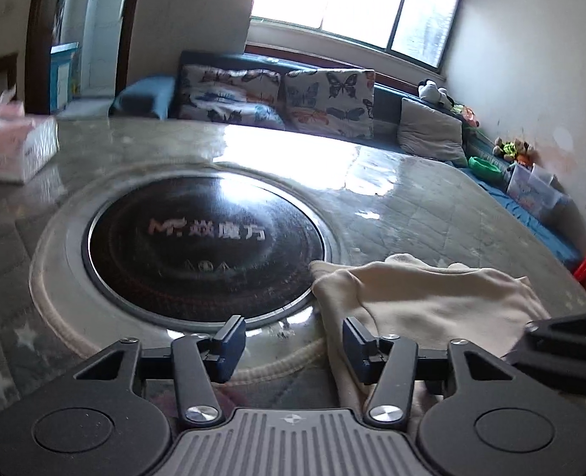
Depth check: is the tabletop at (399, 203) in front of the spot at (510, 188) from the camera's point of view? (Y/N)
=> Y
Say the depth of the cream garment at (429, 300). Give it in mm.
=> Roughly 241 mm from the viewpoint.
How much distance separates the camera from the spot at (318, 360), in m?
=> That's 0.199 m.
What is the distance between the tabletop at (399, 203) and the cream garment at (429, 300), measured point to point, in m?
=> Roughly 0.226 m.
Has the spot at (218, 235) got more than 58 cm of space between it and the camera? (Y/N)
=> N
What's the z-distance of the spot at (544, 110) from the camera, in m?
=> 1.678 m from the camera.
